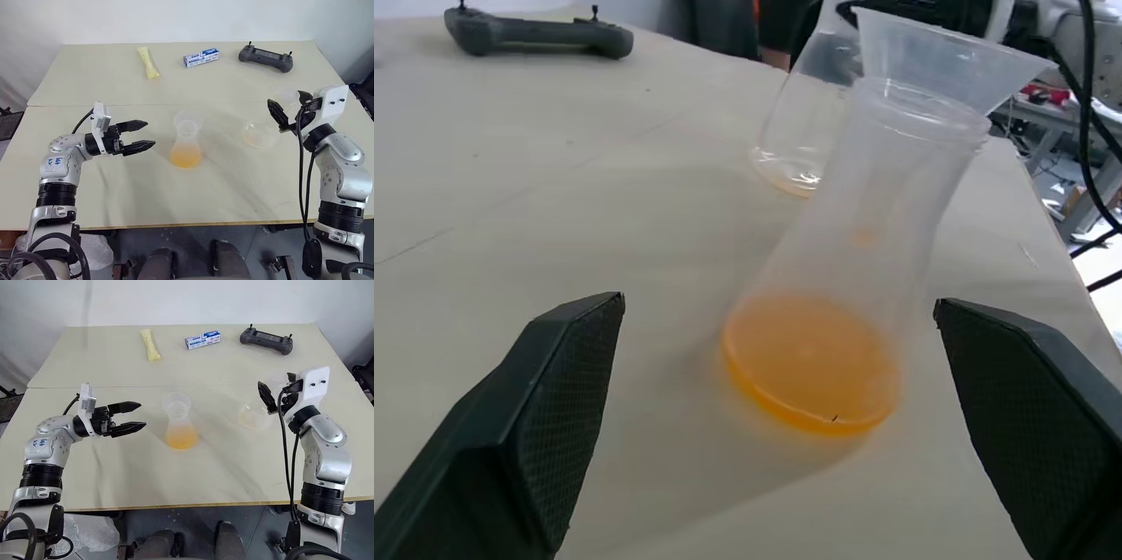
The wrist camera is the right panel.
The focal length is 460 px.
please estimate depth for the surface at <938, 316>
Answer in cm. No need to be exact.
The camera is 10 cm from the surface at <938, 316>.
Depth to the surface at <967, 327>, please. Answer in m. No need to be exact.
The depth is 0.09 m.
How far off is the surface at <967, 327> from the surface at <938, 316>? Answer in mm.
About 14 mm.
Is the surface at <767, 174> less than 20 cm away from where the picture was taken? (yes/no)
no
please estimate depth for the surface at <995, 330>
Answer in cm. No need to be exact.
Depth: 8 cm.
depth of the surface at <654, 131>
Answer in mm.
It's about 427 mm away.
